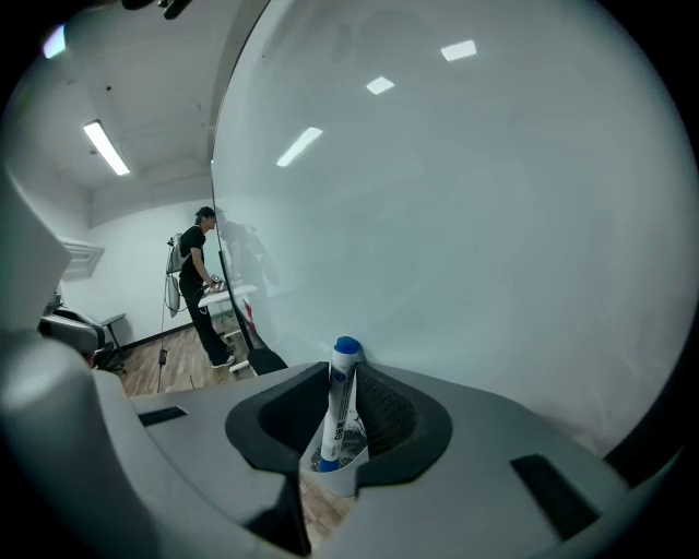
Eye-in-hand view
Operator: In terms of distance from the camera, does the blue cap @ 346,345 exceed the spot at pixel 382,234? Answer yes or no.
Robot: Yes.
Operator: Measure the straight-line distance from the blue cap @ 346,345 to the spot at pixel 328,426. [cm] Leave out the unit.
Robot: 7.4
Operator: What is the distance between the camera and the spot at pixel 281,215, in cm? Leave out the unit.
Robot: 13.4
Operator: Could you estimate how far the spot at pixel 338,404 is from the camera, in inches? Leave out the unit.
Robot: 4.1
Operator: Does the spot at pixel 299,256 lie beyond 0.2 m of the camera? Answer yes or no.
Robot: No.
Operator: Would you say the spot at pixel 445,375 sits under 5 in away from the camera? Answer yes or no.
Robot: Yes.
